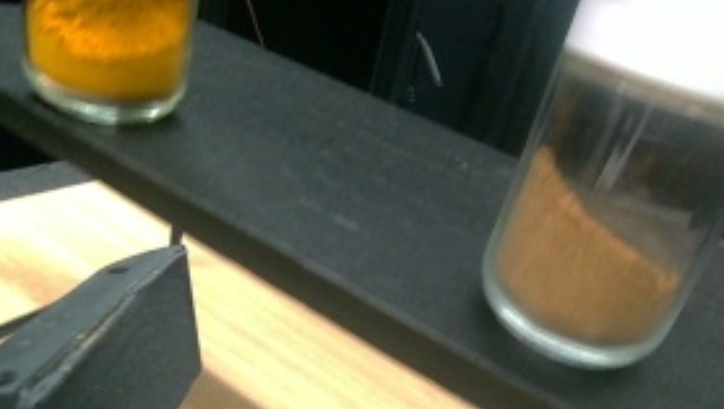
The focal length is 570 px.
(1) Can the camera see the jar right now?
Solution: yes
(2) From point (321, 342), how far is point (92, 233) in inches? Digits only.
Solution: 7.5
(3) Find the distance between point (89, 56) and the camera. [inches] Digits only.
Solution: 7.9
